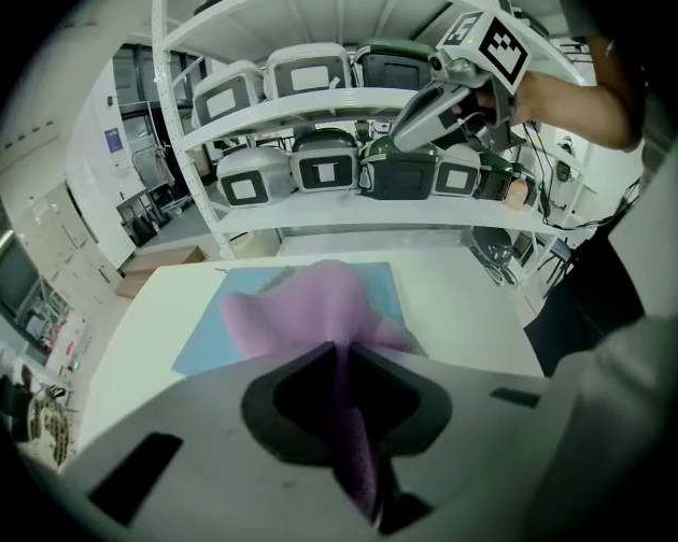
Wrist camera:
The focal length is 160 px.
(1) Tell me if the spot at (448, 305) is farther away than the spot at (328, 250). Answer yes or no.
Solution: No
(2) Tell me if the spot at (450, 133) is farther away than the spot at (200, 361). Answer yes or no.
Solution: Yes
(3) Tell me if the spot at (394, 315) is farther away than the spot at (310, 243). Answer yes or no.
Solution: No
(4) Estimate the distance from the camera to the spot at (384, 297). Answer in meters. Roughly is fine.
Solution: 0.16m
